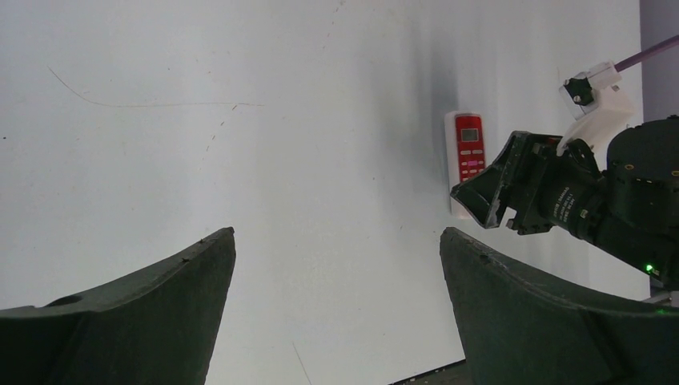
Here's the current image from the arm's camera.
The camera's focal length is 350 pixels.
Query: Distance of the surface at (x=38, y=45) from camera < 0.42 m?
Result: Yes
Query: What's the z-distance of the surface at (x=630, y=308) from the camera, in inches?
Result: 2.5 in
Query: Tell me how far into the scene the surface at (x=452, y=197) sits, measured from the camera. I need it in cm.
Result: 40.9 cm
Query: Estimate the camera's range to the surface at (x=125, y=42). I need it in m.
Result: 0.285 m
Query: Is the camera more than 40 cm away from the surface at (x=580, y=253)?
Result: Yes
